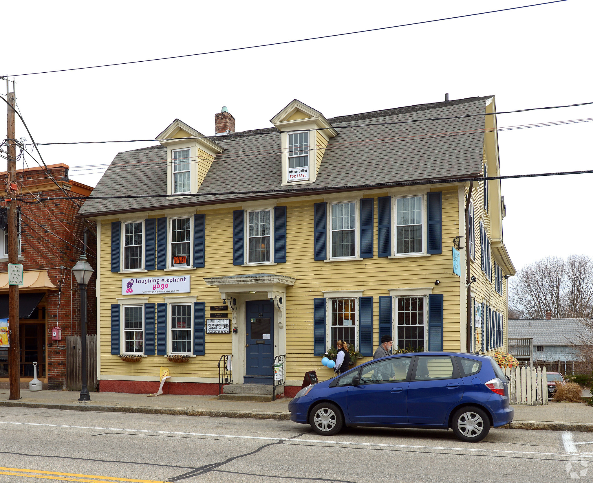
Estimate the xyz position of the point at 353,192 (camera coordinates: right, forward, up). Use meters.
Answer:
(1.56, 15.95, 1.34)

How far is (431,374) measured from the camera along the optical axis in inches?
398

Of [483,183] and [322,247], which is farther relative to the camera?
[483,183]

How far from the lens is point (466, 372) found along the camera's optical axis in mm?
9922

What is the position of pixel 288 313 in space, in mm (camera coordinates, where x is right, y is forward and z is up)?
(-220, 16672, -2066)

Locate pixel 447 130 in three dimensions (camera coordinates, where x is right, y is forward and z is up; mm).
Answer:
(4213, 16203, 3088)

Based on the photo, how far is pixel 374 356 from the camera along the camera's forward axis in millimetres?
12938

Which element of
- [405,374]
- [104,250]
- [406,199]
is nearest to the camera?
[405,374]

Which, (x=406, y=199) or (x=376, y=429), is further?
(x=406, y=199)

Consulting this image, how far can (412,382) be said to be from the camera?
33.2ft

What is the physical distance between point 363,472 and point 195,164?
12565 millimetres

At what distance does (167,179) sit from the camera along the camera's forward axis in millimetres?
18234

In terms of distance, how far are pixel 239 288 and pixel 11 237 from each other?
6880 millimetres

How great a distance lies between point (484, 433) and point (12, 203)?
14.2 metres

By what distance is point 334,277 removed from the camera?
16141 millimetres

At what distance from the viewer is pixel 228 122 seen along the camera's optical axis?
23828 mm

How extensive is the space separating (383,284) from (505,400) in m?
6.17

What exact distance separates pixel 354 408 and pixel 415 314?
5.41m

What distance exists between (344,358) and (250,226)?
5336 millimetres

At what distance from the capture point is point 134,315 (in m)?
18.6

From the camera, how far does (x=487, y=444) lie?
378 inches

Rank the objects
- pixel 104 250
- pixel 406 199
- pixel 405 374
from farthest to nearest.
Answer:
pixel 104 250
pixel 406 199
pixel 405 374
